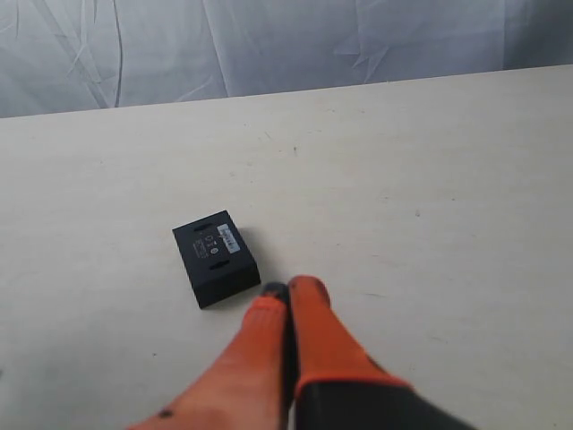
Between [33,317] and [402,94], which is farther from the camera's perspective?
[402,94]

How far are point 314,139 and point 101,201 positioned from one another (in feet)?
0.862

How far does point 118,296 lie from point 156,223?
0.321ft

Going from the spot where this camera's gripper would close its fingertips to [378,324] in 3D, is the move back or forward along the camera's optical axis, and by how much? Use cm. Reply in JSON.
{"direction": "forward", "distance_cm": 19.9}

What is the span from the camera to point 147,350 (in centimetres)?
32.9

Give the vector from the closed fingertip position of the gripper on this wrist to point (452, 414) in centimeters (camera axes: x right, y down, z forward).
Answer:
(9.7, 9.4, 14.2)

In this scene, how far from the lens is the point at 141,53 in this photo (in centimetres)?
81.7

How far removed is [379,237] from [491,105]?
28.7 cm

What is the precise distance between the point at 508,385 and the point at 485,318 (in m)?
0.050

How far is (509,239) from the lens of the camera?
0.368 m

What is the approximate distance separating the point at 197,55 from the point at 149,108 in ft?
0.520

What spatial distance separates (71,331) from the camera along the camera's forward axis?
353 mm

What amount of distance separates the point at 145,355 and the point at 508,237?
30.3 cm

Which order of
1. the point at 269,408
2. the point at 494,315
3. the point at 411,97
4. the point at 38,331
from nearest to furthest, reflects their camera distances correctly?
the point at 269,408 < the point at 494,315 < the point at 38,331 < the point at 411,97

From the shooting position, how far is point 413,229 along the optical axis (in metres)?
0.395

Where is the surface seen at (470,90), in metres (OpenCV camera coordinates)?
(0.251, -0.144, 0.604)

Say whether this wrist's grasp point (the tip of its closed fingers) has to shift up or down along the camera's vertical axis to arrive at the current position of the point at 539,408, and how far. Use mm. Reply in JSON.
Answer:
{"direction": "down", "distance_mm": 89}

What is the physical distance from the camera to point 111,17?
78.2 cm

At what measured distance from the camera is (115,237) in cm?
44.6

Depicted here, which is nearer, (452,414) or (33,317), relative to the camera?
(452,414)

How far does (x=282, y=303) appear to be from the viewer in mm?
102

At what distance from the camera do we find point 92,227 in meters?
0.465

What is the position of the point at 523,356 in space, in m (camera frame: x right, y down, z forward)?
(0.152, 0.102, 0.285)

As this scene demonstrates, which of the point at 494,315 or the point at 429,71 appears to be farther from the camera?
the point at 429,71

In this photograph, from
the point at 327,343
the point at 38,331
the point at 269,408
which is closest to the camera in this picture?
the point at 269,408

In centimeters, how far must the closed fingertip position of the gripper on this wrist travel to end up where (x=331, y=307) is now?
22.5

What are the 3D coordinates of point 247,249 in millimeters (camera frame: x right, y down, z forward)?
(-32, 44, 367)
